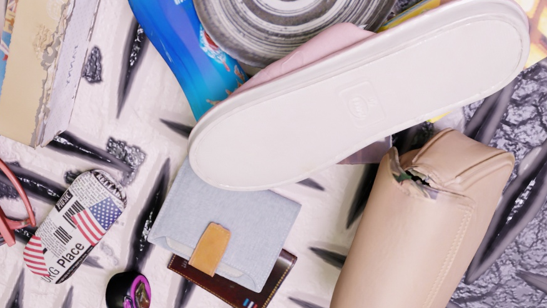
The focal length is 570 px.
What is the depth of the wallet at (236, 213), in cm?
58.5
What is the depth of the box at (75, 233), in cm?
65.2
